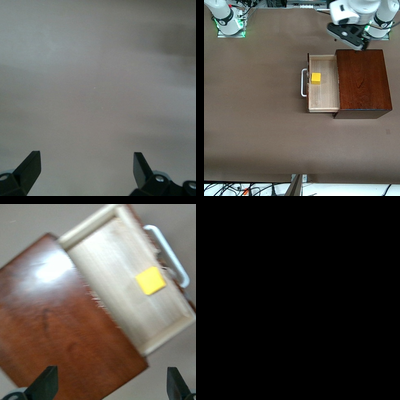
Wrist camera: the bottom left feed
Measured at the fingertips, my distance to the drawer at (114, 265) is thirty-three centimetres.
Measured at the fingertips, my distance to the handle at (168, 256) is thirty-four centimetres.
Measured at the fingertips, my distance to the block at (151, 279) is thirty centimetres.
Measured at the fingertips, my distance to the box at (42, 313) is twenty-six centimetres.
